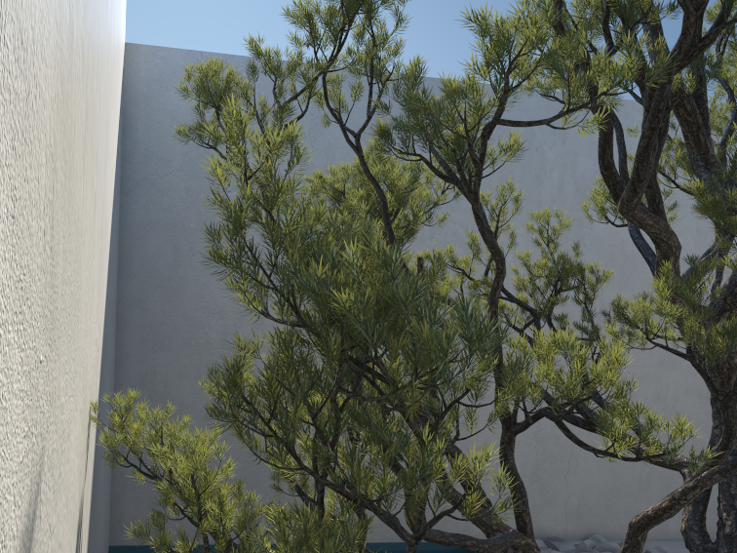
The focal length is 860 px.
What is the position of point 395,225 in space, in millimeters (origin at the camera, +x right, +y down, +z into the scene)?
(64, -121, 2123)

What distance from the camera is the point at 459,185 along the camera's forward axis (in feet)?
5.36

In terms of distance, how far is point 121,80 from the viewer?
168 inches

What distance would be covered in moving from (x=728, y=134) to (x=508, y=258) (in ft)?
8.17

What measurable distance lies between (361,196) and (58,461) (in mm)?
1316

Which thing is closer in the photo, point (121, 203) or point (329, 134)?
point (121, 203)

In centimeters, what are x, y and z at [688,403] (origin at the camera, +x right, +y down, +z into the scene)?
(206, 82, 559)

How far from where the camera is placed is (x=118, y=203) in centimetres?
441

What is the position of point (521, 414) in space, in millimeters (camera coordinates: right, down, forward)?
(938, 851, 5284)

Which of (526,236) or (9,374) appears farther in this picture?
(526,236)

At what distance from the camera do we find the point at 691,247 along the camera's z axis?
5.64 m

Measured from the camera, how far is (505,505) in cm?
115

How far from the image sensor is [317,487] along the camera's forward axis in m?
1.11

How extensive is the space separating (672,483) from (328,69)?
4.43m

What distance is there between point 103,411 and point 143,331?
163 centimetres

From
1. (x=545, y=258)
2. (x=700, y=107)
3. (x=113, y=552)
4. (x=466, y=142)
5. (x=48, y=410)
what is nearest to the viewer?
(x=48, y=410)

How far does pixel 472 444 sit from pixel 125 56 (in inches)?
117

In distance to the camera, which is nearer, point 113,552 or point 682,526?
point 682,526

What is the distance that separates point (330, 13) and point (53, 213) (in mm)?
1122

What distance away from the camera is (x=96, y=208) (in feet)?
7.18

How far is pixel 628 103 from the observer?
5.57 meters

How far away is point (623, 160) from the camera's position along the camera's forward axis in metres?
2.77

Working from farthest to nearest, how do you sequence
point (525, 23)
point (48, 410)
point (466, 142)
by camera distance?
point (466, 142), point (525, 23), point (48, 410)
